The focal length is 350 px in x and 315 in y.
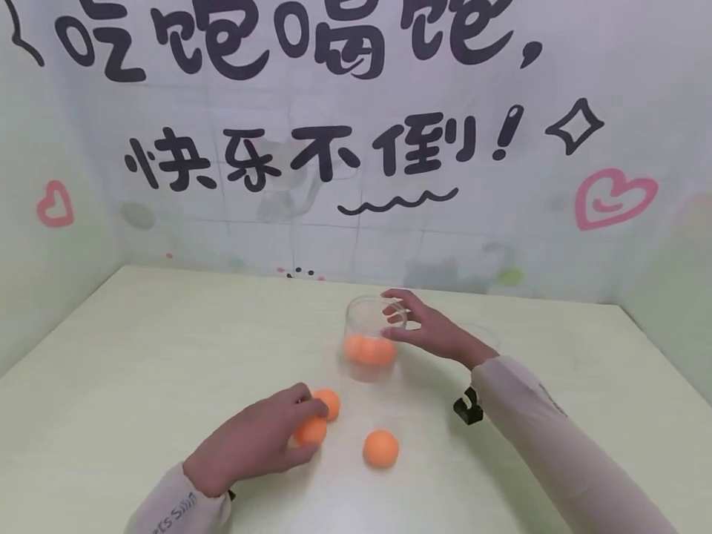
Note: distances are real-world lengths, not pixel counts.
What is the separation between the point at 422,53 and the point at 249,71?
23.7cm

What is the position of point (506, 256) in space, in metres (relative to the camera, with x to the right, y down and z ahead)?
(0.276, -0.021, 0.678)

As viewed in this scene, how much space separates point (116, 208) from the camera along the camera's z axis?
62.3cm

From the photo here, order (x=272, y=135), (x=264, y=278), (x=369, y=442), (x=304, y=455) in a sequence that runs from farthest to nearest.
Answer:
(x=264, y=278), (x=272, y=135), (x=369, y=442), (x=304, y=455)

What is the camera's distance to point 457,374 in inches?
22.04

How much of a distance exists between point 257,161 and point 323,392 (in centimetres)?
40.6

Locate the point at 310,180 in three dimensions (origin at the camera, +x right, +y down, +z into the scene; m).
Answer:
(-0.077, -0.162, 0.593)

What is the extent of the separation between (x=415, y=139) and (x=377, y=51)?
0.467 ft

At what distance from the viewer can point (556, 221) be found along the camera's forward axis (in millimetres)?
632

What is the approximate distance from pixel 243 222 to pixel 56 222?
0.935 ft

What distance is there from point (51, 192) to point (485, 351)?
0.650 m

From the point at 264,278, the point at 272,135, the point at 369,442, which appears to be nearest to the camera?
the point at 369,442

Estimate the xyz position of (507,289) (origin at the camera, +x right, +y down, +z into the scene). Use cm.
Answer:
(29.6, 4.8, 72.5)

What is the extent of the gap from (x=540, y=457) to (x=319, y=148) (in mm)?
512

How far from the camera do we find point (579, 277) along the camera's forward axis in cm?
70.3

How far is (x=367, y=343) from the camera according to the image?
50.1 cm

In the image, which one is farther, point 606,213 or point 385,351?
point 606,213

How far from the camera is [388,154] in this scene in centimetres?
56.3

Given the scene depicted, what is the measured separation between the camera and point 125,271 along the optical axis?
0.692 m

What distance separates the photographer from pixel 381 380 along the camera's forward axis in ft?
1.711

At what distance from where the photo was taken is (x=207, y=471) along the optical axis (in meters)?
0.297

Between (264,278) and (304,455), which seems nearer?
(304,455)

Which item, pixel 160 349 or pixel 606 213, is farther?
pixel 606 213
